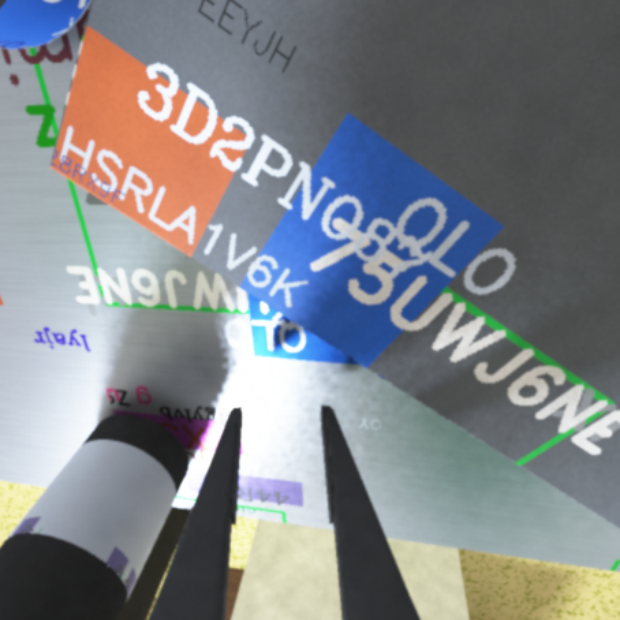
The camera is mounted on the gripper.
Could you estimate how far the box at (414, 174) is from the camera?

Its depth is about 9.0 centimeters.

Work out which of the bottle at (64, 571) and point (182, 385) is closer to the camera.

The nearer one is the bottle at (64, 571).

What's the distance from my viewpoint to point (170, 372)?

Point (170, 372) sits about 15.9 centimeters away.

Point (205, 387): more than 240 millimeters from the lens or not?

No.

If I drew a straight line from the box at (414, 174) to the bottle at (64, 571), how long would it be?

It's about 14.3 centimeters.

